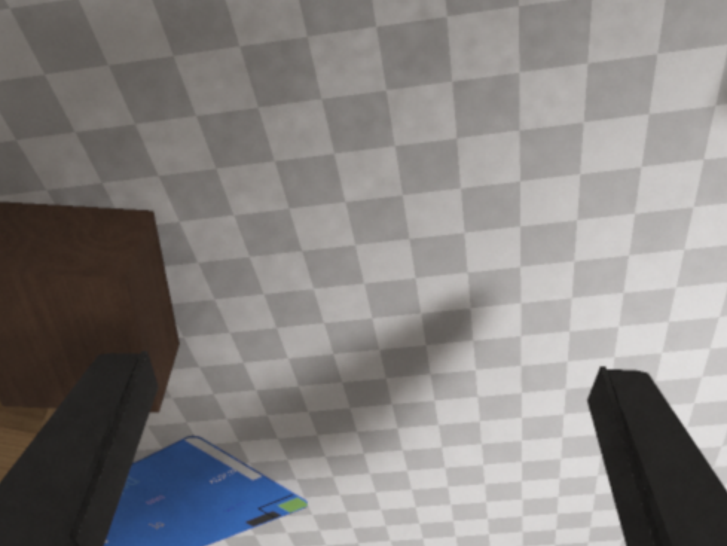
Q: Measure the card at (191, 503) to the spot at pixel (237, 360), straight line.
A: I get 8.0 cm.
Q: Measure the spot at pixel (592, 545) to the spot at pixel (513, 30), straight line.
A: I get 20.8 cm.
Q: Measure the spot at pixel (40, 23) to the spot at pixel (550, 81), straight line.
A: I get 9.1 cm.
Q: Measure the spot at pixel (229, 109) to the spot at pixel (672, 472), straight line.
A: I get 9.7 cm.
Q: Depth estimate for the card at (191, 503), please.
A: That's 22.7 cm.
